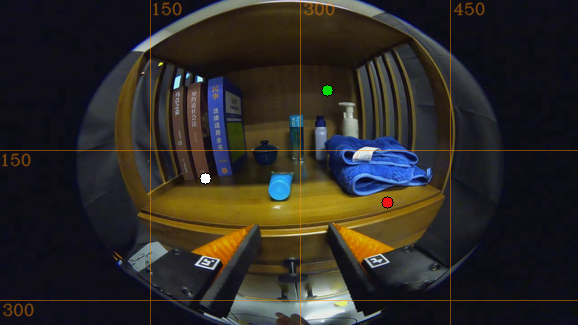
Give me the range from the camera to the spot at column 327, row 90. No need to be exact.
0.42 m

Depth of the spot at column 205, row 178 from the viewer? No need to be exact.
0.31 m

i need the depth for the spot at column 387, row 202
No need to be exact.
0.17 m

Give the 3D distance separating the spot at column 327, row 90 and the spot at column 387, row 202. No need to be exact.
0.43 m

